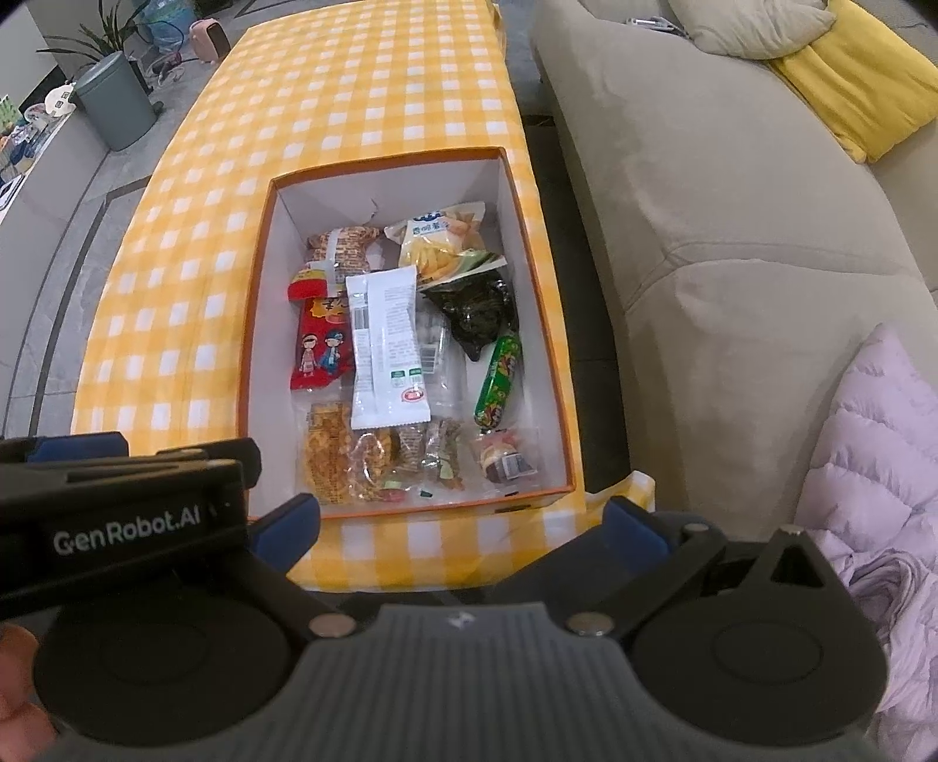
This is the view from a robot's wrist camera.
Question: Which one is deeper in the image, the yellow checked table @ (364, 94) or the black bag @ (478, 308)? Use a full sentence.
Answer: Given the black bag @ (478, 308) and the yellow checked table @ (364, 94), the farther one from the lens is the yellow checked table.

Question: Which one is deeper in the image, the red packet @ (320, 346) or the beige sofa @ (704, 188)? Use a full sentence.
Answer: Given the beige sofa @ (704, 188) and the red packet @ (320, 346), the farther one from the lens is the beige sofa.

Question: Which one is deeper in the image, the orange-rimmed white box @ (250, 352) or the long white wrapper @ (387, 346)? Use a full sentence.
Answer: Given the long white wrapper @ (387, 346) and the orange-rimmed white box @ (250, 352), the farther one from the lens is the long white wrapper.

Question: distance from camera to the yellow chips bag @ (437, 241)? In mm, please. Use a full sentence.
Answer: Looking through the camera, the yellow chips bag @ (437, 241) is about 368 millimetres away.

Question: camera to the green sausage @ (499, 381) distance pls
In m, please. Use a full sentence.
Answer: The camera is separated from the green sausage @ (499, 381) by 0.368 metres.

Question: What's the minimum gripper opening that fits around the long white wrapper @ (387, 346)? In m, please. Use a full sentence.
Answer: A grasp on the long white wrapper @ (387, 346) requires a jaw opening of about 0.055 metres.

